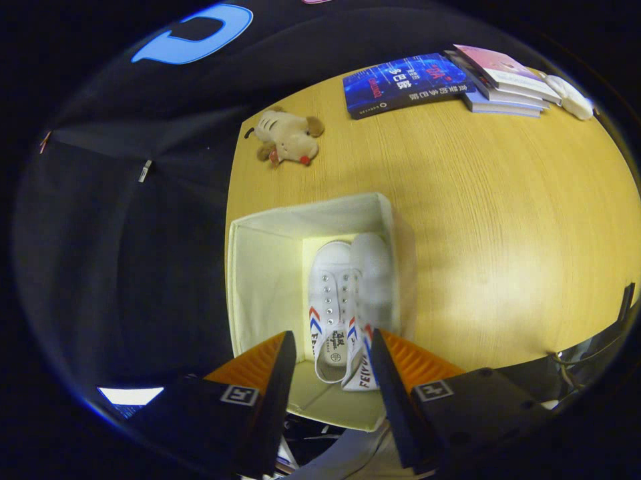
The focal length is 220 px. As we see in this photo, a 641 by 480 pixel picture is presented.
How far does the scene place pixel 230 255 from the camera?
0.917ft

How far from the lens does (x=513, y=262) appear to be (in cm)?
21.8

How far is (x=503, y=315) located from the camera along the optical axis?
0.695 ft

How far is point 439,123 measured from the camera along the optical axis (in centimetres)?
29.9

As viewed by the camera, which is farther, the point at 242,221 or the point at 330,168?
the point at 330,168

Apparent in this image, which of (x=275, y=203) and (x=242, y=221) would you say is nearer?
(x=242, y=221)

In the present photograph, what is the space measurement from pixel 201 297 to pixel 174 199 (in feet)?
1.536

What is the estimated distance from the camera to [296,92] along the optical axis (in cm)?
58.2

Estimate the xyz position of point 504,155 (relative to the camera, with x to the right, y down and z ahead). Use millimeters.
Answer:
(293, -165, 232)

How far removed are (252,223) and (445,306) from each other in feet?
0.987

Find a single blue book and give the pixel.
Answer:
(400, 83)

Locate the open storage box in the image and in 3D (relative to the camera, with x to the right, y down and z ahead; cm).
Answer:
[274, 266], at (-7.1, 4.6, 32.8)

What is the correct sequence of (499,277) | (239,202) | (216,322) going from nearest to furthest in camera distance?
(499,277) < (239,202) < (216,322)

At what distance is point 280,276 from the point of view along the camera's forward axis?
0.339 m

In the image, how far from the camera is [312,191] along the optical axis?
0.422m

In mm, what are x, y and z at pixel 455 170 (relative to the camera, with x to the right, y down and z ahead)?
(209, -129, 282)

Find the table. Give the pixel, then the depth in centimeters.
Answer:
(500, 233), 23.4 centimeters

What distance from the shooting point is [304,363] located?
33.6 cm

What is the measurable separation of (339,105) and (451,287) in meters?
0.493

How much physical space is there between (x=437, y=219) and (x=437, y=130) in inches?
7.59
